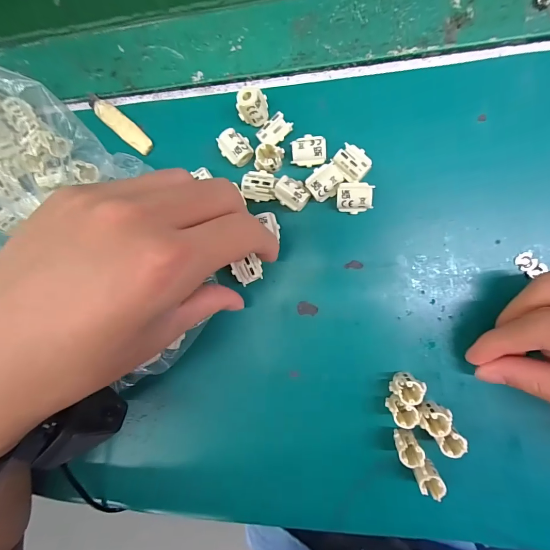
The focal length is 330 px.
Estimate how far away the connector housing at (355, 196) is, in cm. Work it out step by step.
Edges: (336, 198), (373, 198)
Physical span ≈ 2.3 cm
Apparent span = 373 − 336 = 37 px
Distance = focal length × physical span / apparent span = 330 × 2.3 / 37 = 20.5 cm
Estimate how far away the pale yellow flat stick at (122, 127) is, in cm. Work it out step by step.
Edges: (94, 100), (150, 151)
Physical span ≈ 5.5 cm
Apparent span = √((150 − 94)² + (151 − 100)²) = 76 px
Distance = focal length × physical span / apparent span = 330 × 5.5 / 76 = 23.9 cm
